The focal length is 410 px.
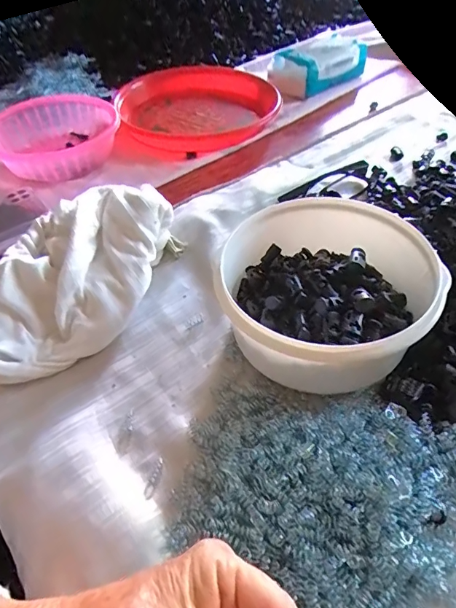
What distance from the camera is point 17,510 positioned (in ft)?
0.91

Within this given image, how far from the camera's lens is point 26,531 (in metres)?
0.26

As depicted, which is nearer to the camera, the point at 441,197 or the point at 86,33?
the point at 441,197

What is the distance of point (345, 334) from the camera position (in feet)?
0.91

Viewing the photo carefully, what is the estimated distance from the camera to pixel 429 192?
1.377 feet

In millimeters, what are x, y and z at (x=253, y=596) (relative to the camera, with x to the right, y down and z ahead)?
(12, 131, 184)

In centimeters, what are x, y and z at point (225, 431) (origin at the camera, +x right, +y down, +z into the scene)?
(-0.2, 9.1, 29.5)

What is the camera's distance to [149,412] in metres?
0.32

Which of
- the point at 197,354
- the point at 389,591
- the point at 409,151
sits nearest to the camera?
the point at 389,591

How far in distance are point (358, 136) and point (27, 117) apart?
1.598ft

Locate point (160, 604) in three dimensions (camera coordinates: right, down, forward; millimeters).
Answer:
(-29, 131, 180)

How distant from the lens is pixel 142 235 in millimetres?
382

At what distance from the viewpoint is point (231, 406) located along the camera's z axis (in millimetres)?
316

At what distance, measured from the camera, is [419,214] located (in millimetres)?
393

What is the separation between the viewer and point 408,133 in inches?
23.51

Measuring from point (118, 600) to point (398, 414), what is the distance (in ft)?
0.68

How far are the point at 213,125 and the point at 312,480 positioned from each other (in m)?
0.56

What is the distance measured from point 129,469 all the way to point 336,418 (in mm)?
152

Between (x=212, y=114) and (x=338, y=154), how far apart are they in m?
0.23

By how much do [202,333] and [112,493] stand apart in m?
0.15

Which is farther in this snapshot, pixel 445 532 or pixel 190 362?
pixel 190 362

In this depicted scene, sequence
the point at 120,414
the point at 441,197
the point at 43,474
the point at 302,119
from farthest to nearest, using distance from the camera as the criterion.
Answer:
1. the point at 302,119
2. the point at 441,197
3. the point at 120,414
4. the point at 43,474

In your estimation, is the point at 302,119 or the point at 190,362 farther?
the point at 302,119
